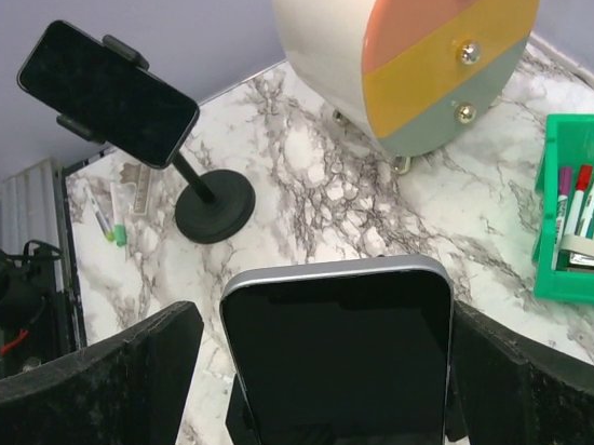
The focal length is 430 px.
1. To put the phone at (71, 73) where the black clamp stand at (216, 204) is, should it go right or left in the photo?
right
2. Camera-relative depth: does the black clamp stand at (216, 204) move closer or farther to get to the phone?
closer
3. which way does the phone move in the image to get to the black clamp stand at (216, 204), up or down?
down
4. Is the phone narrow enough for the robot's fingers, which open to 11 cm?
yes
